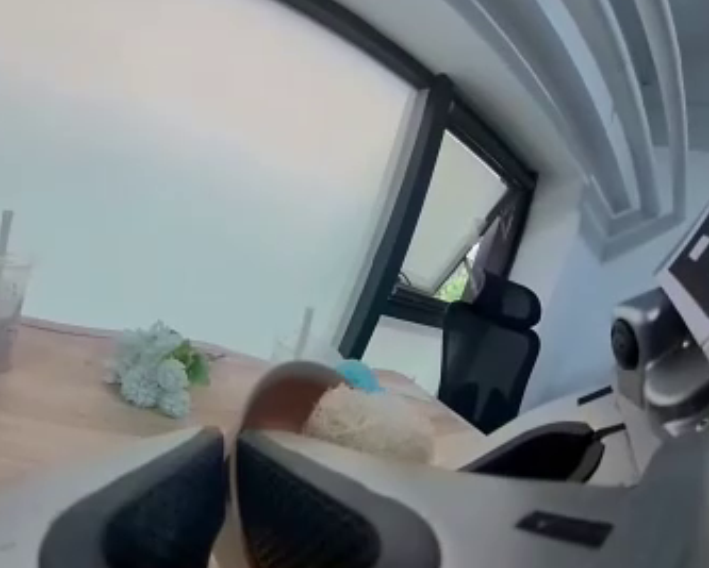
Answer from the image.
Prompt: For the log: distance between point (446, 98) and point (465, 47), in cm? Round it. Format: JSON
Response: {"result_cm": 25}

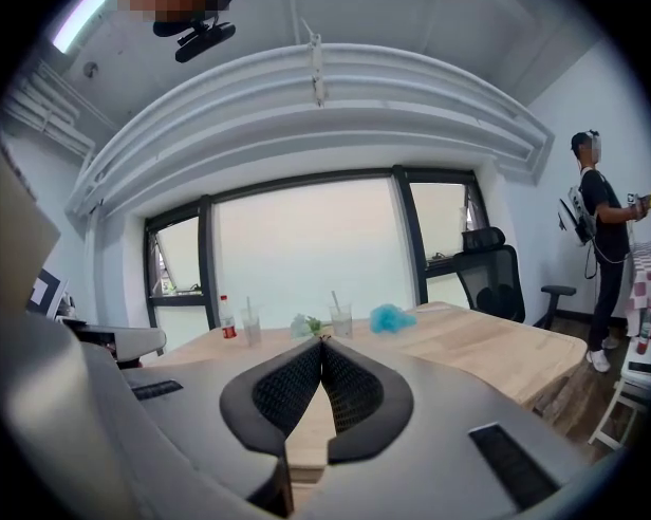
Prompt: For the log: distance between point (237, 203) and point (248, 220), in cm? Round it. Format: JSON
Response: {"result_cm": 20}

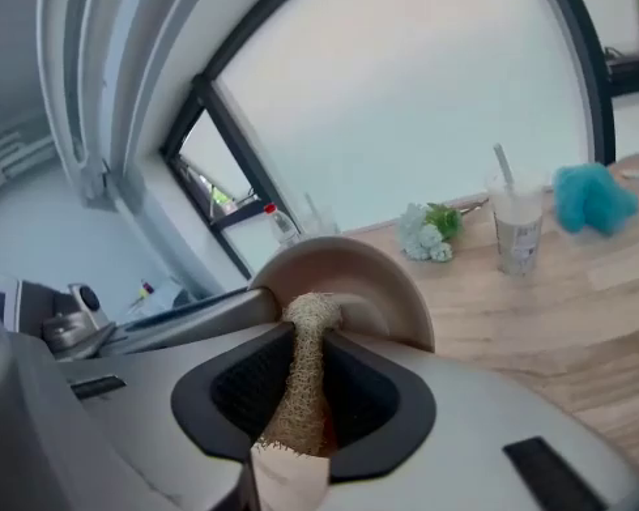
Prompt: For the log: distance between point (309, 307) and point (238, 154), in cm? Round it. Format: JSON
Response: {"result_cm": 111}

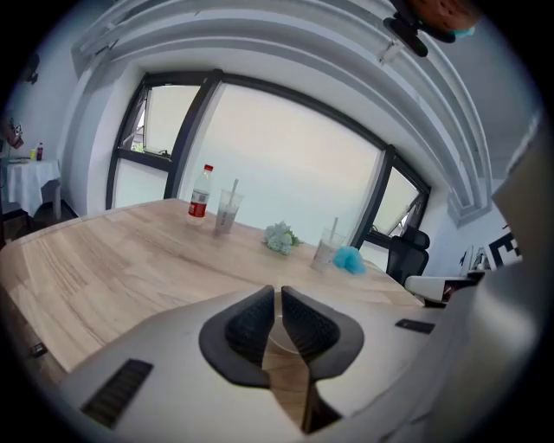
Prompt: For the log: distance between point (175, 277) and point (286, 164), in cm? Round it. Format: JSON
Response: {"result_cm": 95}

